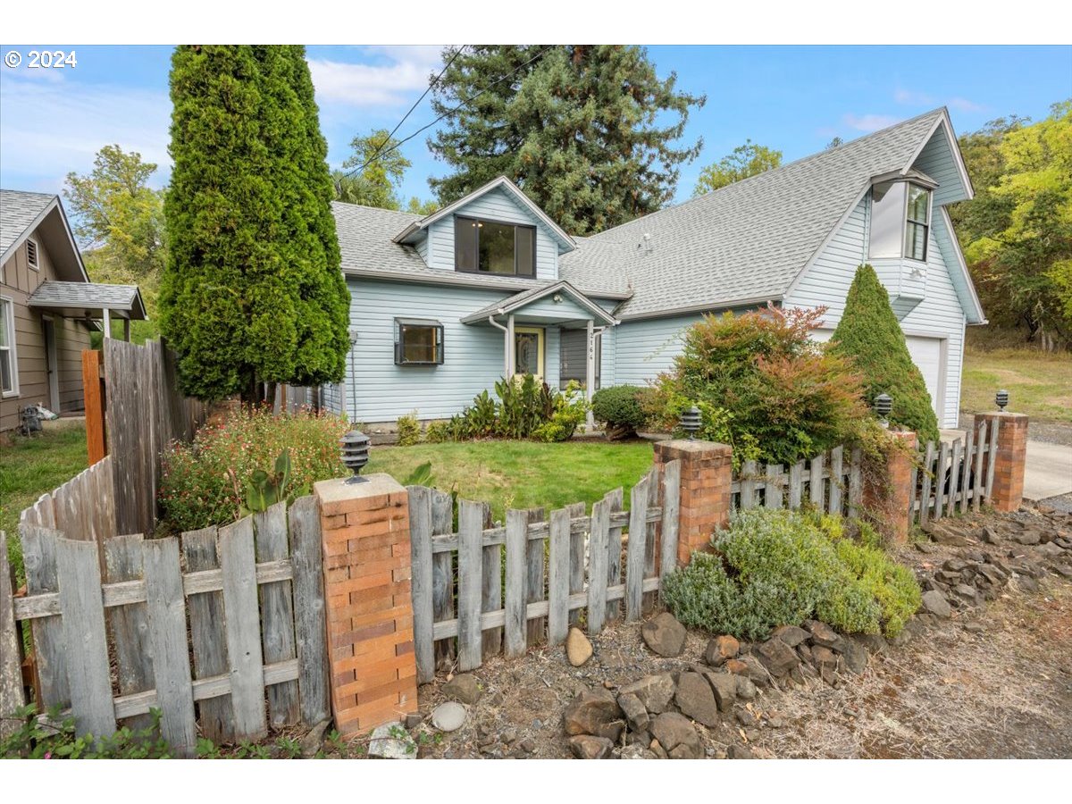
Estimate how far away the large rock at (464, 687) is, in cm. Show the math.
Edges: (443, 689), (480, 689)
Real size: about 19.7 cm
Size in pixels = 480 - 443 = 37 px
Focal length: about 510 px
Depth = focal length * real size / size in pixels = 510 * 19.7 / 37 = 271.5 cm
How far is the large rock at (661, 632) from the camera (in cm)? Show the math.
Edges: (640, 633), (686, 633)
Real size: about 28.9 cm
Size in pixels = 686 - 640 = 46 px
Depth = focal length * real size / size in pixels = 510 * 28.9 / 46 = 320.4 cm
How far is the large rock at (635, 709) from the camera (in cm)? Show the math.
Edges: (624, 693), (644, 730)
Real size: about 20.7 cm
Size in pixels = sqrt((644 - 624)^2 + (730 - 693)^2) = 42 px
Depth = focal length * real size / size in pixels = 510 * 20.7 / 42 = 251.4 cm
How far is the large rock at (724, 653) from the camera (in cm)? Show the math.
Edges: (704, 651), (740, 651)
Real size: about 21.3 cm
Size in pixels = 740 - 704 = 36 px
Depth = focal length * real size / size in pixels = 510 * 21.3 / 36 = 301.8 cm
